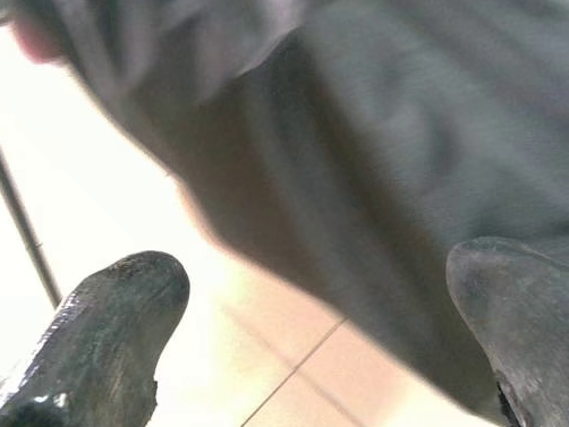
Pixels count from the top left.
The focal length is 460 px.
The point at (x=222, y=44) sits 13cm from the camera.
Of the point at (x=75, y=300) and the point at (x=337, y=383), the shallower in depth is the point at (x=75, y=300).
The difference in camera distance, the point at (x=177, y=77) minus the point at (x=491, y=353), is 5cm.
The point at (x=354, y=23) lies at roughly 12cm from the camera.
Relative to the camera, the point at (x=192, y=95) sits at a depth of 14cm.
